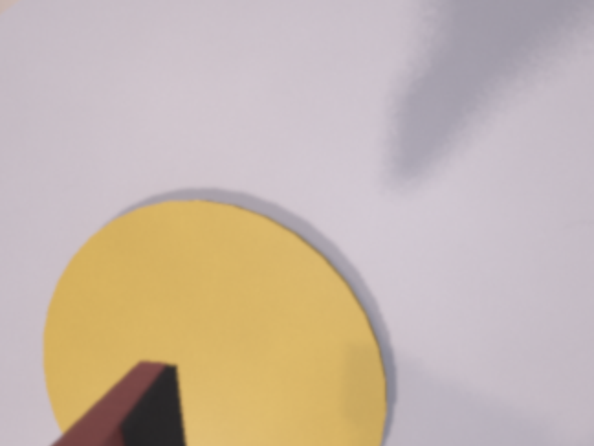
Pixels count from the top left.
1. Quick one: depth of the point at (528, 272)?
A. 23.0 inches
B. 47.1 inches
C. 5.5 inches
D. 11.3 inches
C
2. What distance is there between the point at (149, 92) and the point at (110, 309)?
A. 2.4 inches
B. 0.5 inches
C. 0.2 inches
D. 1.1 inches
A
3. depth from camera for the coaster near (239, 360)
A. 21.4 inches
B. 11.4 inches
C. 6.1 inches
C
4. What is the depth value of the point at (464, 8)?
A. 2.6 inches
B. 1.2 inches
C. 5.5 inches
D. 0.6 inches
C
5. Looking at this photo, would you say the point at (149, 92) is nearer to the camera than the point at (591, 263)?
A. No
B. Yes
A
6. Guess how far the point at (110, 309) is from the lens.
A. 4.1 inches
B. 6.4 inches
B
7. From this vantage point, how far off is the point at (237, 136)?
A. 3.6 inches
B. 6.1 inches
B
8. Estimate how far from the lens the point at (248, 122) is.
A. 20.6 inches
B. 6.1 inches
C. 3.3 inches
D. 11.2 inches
B
